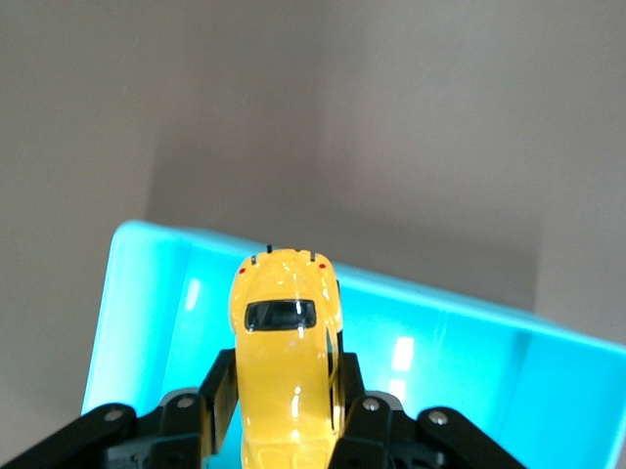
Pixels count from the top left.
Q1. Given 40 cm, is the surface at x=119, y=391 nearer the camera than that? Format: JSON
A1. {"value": true}

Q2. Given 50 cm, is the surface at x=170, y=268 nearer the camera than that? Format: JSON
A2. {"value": true}

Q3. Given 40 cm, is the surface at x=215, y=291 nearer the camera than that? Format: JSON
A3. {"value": true}

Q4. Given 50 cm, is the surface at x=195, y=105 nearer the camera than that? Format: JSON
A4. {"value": true}

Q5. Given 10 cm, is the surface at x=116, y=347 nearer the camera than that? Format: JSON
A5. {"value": false}

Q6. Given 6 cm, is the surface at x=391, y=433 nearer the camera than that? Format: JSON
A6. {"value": false}

